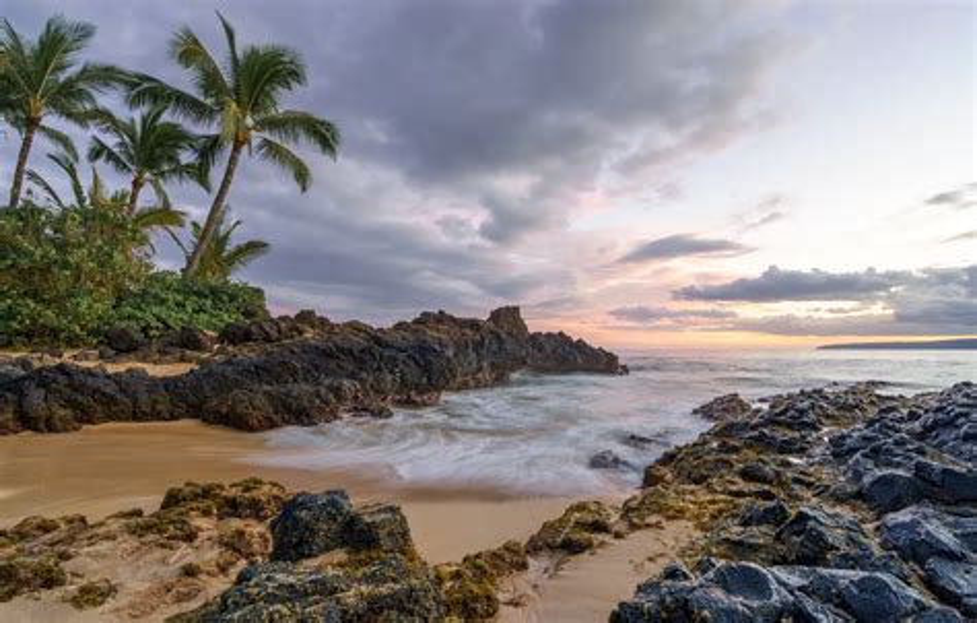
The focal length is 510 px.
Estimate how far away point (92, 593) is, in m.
2.86
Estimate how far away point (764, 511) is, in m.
3.87
